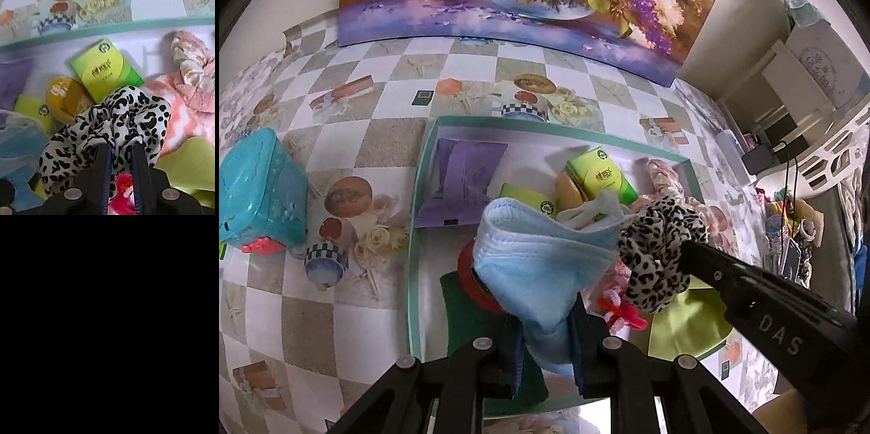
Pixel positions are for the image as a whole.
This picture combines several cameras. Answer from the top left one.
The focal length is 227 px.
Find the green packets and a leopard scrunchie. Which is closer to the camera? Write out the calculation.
Green packets: pixel (106, 71), depth ~ 21.2 cm
Leopard scrunchie: pixel (110, 130), depth ~ 12.5 cm
Comparison: 12.5 < 21.2
Answer: leopard scrunchie
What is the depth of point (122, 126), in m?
0.125
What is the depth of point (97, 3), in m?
0.279
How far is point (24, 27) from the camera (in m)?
0.285
